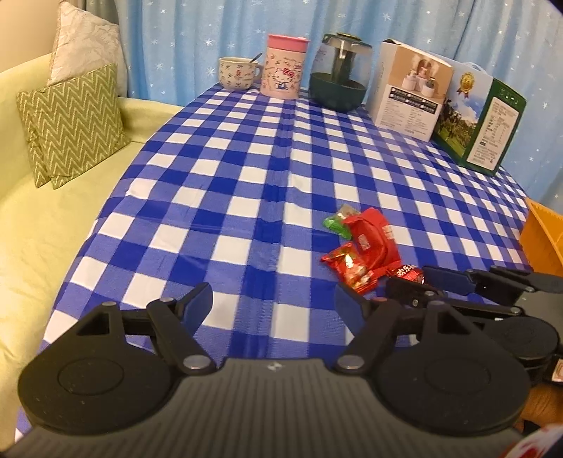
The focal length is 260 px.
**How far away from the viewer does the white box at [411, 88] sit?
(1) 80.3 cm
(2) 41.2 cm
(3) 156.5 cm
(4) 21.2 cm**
2

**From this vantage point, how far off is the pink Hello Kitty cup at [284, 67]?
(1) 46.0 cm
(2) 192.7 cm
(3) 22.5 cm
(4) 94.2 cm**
1

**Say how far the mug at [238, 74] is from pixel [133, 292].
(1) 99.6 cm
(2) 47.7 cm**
2

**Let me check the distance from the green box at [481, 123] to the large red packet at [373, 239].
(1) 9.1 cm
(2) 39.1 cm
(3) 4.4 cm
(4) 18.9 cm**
2

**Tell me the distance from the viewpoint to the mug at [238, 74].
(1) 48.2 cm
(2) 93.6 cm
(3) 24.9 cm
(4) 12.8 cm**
1

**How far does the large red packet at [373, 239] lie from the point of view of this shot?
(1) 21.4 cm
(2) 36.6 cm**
1

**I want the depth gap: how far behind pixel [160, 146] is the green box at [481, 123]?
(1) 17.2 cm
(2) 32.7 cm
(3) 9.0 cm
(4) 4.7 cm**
4

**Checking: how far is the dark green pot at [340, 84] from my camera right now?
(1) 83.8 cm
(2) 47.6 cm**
2

